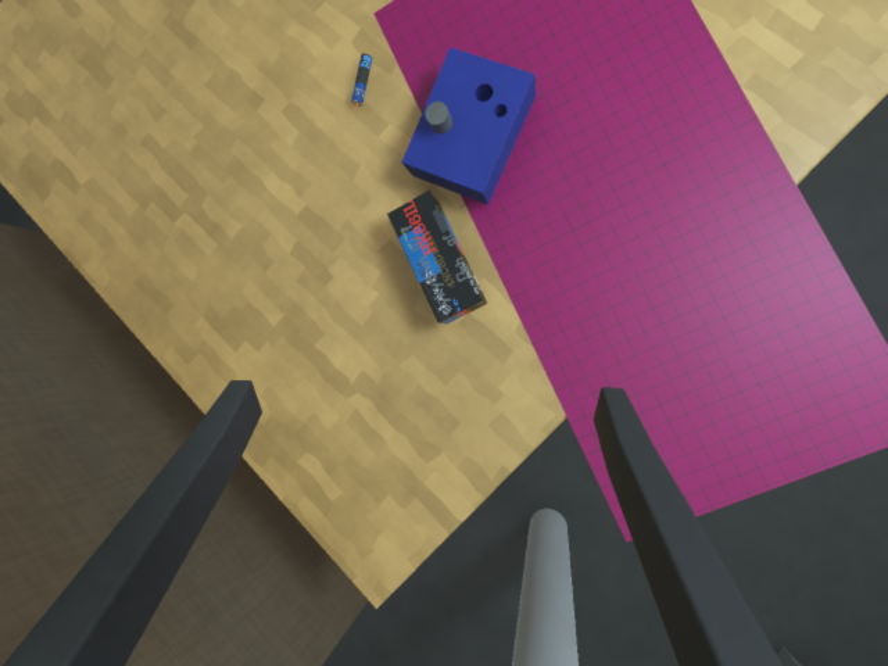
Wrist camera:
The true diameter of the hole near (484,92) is 0.015 meters.
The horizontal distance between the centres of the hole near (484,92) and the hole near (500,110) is 0.021 meters.
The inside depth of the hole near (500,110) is 0.012 meters.
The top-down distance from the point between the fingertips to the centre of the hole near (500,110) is 0.200 meters.
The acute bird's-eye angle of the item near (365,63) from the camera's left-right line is 77°.
